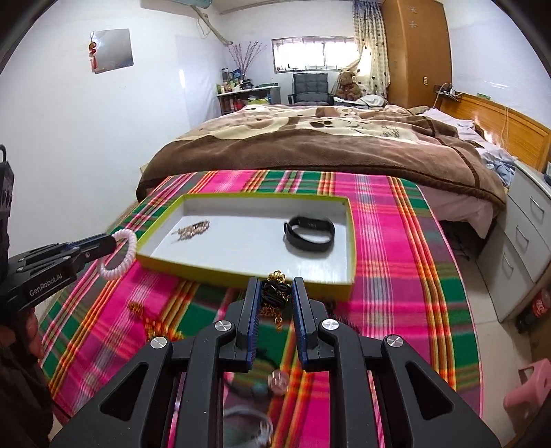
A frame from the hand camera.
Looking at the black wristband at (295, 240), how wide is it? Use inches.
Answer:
2.6
